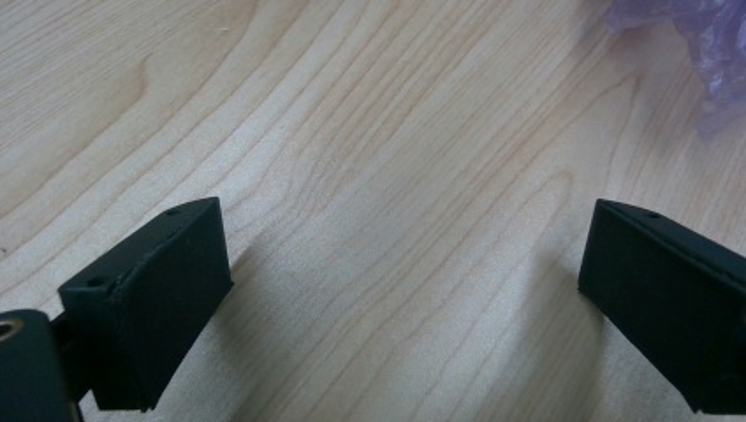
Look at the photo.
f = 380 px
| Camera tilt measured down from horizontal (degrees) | 65 degrees |
